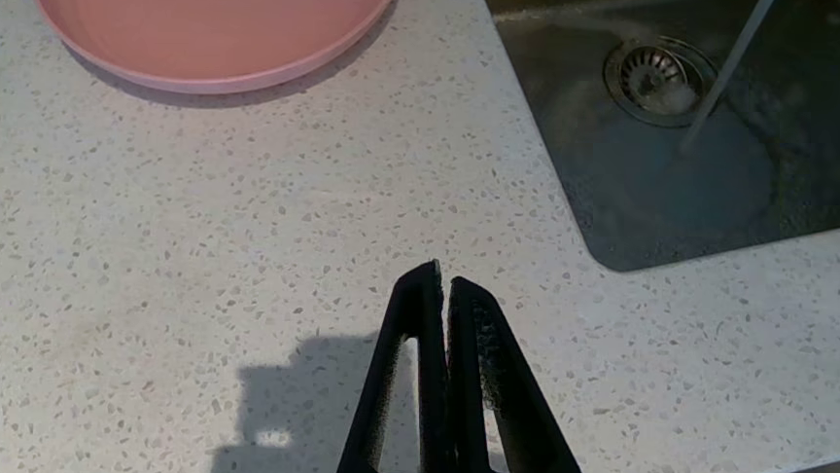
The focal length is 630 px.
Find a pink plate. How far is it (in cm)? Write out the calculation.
Location: (216, 10)
Edge pixels: (51, 25), (373, 25)
Apparent size = 373 − 51 = 322 px
True size ≈ 16.8 cm
Distance from the camera = focal length × true size ÷ apparent size = 630 × 16.8 ÷ 322 = 32.9 cm
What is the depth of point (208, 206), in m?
0.310
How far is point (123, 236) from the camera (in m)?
0.301
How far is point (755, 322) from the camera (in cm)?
29.6
